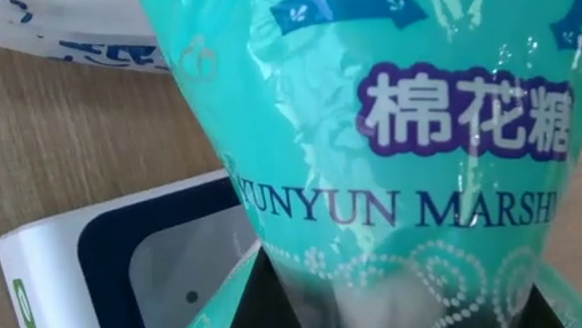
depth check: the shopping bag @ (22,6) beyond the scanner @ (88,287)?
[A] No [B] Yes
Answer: B
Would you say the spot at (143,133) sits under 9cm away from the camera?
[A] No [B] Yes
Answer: A
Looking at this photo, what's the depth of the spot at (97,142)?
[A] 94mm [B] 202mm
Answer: B
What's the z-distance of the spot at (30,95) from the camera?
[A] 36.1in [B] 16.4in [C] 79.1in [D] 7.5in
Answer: D
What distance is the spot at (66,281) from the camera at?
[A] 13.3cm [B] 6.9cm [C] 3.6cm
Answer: A
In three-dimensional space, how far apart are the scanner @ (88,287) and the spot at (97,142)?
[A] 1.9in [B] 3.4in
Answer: B
